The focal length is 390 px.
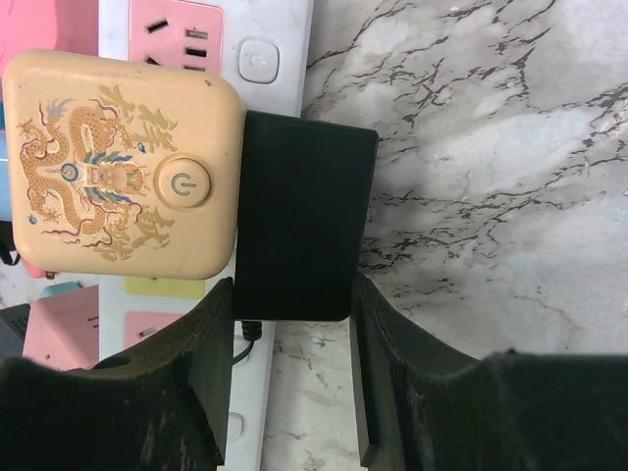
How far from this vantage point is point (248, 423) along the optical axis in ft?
0.631

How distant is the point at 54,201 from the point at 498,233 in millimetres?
146

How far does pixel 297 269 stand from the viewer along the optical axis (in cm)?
13.8

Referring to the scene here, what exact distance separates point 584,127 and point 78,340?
261 millimetres

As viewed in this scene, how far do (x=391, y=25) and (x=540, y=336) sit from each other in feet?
0.435

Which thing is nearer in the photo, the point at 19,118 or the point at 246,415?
the point at 19,118

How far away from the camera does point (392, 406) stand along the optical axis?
7.5 cm

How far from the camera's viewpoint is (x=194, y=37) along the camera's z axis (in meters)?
0.141

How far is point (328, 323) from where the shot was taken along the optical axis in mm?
188

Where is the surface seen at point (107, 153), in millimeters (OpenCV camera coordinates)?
(-58, -24, 106)

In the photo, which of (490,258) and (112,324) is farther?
(112,324)

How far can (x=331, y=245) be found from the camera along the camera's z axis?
0.448 ft

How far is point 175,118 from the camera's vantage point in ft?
0.350

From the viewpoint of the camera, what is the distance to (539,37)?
5.01 inches

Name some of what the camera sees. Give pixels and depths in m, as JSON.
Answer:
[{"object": "beige dragon charger", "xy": [123, 162], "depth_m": 0.107}, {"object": "black plug", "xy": [304, 196], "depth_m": 0.131}]

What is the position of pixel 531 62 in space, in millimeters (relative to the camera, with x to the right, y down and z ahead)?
(73, -60, 129)

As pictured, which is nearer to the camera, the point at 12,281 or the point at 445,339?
the point at 445,339
